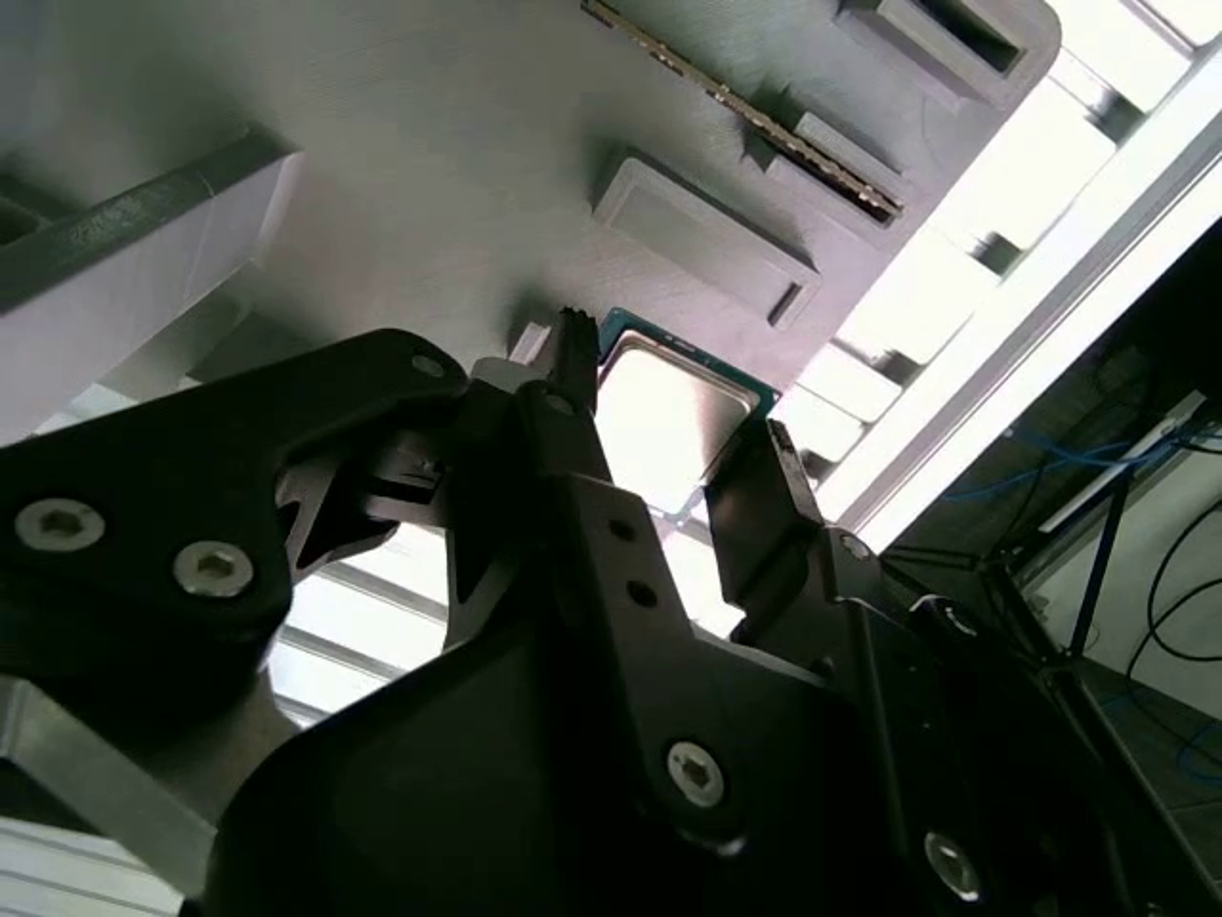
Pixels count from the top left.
How long is the grey holder block at column 646, row 205 at its longest point in inches?
2.3 inches
For my lab report, what is the width of the grey holder block at column 646, row 205 in inches?
0.7 inches
distance camera the grey holder block at column 646, row 205
Use inches.
7.0 inches
